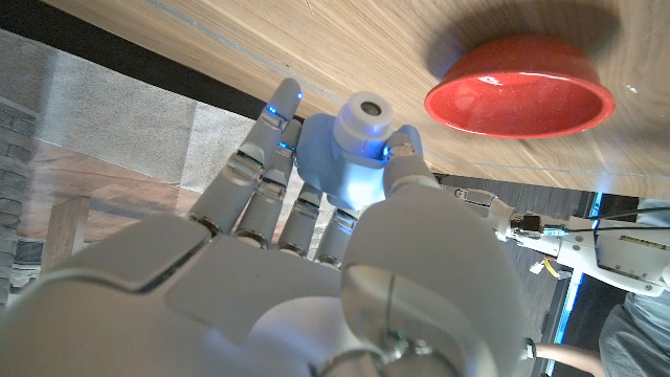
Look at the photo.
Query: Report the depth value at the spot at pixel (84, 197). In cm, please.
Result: 47.3 cm
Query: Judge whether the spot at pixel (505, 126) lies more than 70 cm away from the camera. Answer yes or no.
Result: no
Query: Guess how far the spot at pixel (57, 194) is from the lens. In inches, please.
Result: 17.8 in
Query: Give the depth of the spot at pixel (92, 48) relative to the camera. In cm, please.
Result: 47.2 cm
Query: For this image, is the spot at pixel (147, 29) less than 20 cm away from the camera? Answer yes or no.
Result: no
